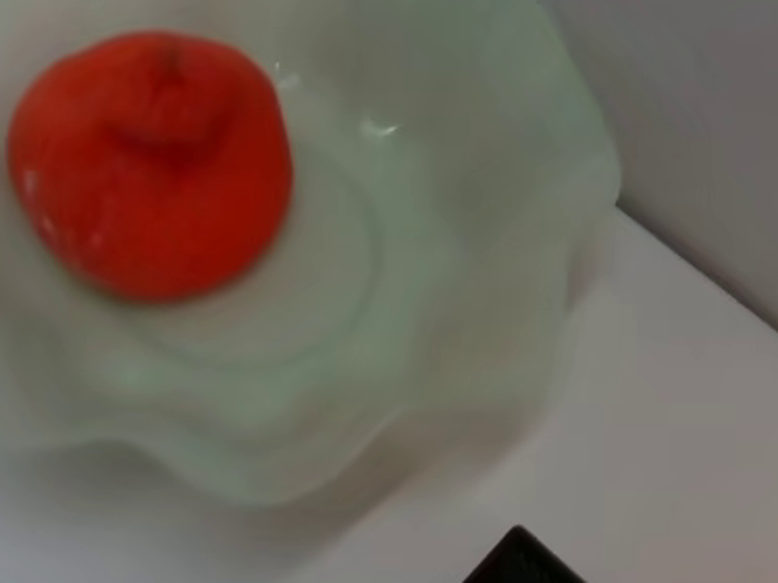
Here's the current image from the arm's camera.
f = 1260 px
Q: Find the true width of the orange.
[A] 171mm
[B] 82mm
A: B
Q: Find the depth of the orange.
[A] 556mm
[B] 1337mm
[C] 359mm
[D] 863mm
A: C
